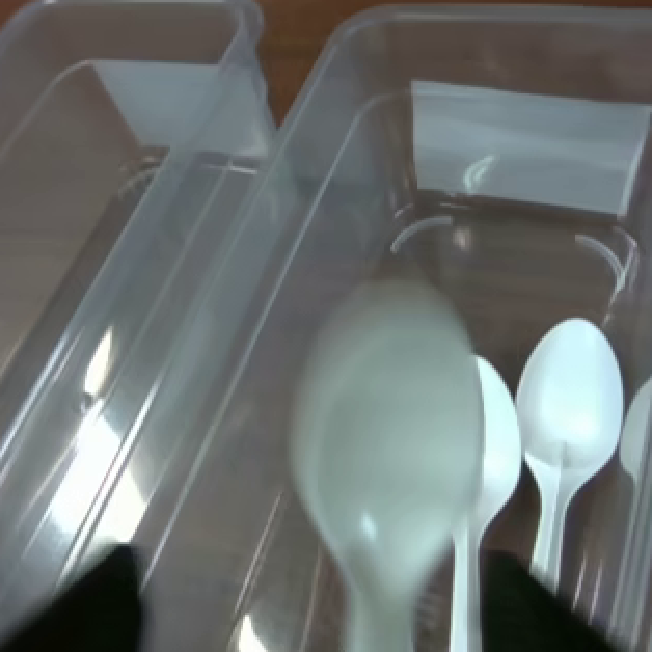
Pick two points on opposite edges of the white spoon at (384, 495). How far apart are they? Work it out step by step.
Physical size ≈ 5.9 cm
Edge pixels: (300, 495), (474, 495)
Size in the image = 474 - 300 = 174 px
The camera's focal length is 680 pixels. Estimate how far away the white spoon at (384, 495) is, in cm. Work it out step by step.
Depth = focal length × physical size / size in the image = 680 × 5.9 / 174 = 23.1 cm
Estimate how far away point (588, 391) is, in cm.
24.1
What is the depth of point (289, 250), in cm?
32.6
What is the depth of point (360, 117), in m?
0.271
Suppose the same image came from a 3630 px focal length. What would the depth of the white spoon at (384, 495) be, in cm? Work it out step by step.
Depth = focal length × physical size / size in the image = 3630 × 5.9 / 174 = 123.1 cm
